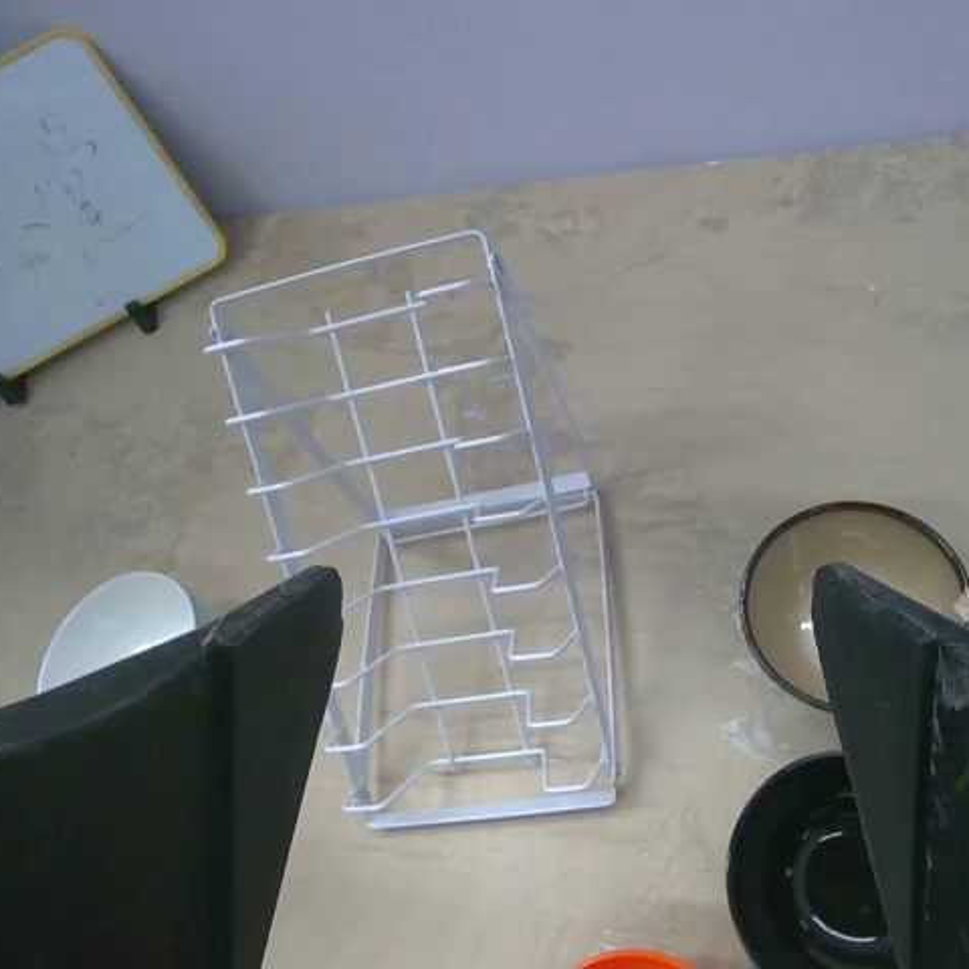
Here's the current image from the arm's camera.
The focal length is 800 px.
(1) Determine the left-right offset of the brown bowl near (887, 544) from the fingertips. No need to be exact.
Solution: right: 0.16 metres
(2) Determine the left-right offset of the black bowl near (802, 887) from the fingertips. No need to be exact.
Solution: right: 0.11 metres
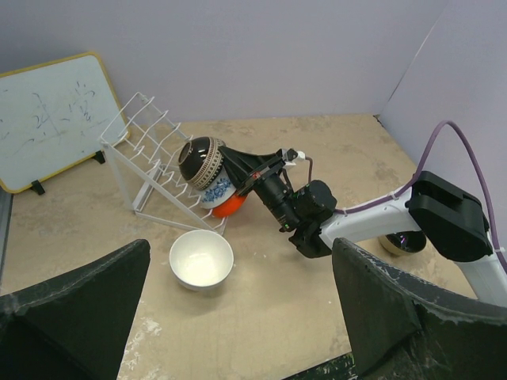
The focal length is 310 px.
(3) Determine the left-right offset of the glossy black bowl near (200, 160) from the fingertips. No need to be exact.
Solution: left: 0.10 metres
